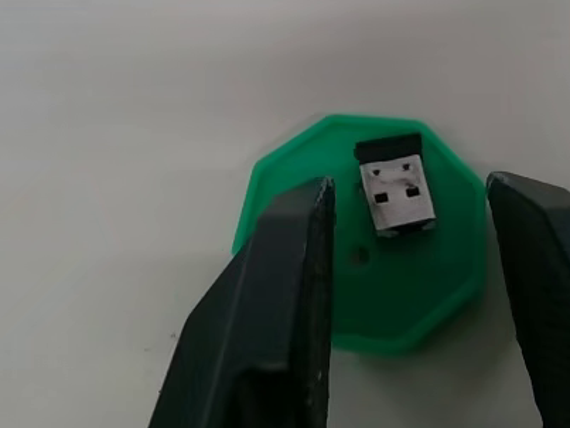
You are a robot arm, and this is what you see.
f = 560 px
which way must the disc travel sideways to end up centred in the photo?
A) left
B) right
A)

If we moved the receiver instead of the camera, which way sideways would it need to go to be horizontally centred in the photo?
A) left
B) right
A)

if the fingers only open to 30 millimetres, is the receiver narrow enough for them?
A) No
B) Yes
B)

